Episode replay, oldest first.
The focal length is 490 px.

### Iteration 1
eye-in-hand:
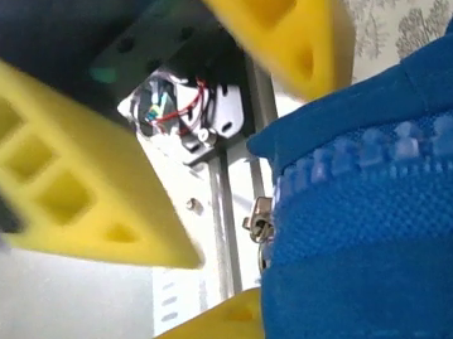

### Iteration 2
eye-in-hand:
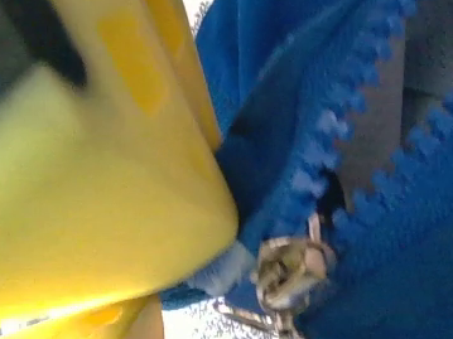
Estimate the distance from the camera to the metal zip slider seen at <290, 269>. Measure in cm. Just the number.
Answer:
6.0
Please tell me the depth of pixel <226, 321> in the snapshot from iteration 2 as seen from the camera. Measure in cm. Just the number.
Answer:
17.1
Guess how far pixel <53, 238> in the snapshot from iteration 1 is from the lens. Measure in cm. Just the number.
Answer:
10.9
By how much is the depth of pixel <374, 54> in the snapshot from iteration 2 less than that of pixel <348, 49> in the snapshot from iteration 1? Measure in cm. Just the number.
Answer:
4.5
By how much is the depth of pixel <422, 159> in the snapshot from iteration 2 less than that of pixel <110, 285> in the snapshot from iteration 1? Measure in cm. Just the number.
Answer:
36.4
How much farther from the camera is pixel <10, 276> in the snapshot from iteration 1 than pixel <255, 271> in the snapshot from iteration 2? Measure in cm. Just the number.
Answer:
51.5
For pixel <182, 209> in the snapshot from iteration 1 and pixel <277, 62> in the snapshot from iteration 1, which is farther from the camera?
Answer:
pixel <182, 209> in the snapshot from iteration 1
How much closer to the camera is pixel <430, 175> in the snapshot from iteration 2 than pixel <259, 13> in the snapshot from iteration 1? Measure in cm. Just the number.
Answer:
4.3
